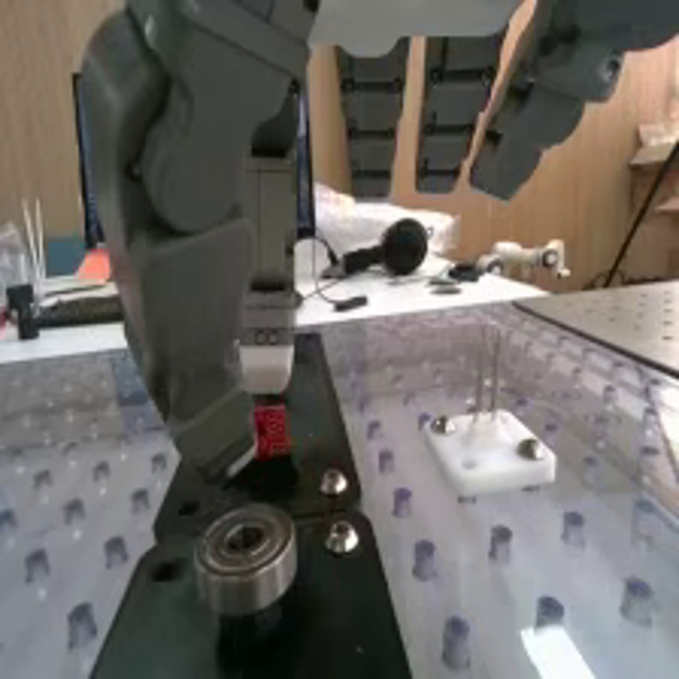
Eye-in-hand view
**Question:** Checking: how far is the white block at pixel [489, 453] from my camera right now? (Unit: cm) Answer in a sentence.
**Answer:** The white block at pixel [489, 453] lies at roughly 15.5 centimetres from the camera.

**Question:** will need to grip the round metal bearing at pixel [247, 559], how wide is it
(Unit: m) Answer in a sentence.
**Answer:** The estimated width of the round metal bearing at pixel [247, 559] is 0.022 metres.

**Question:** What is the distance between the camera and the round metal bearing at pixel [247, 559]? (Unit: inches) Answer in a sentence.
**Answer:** In this image, the depth of the round metal bearing at pixel [247, 559] is roughly 3.6 inches.

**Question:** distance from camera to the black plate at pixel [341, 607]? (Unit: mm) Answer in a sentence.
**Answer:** Seen from the camera, the black plate at pixel [341, 607] lies at a depth of 99 millimetres.

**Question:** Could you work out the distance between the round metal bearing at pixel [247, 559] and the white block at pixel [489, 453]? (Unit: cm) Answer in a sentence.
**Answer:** A string stretched from the round metal bearing at pixel [247, 559] to the white block at pixel [489, 453] would measure 9.9 centimetres.

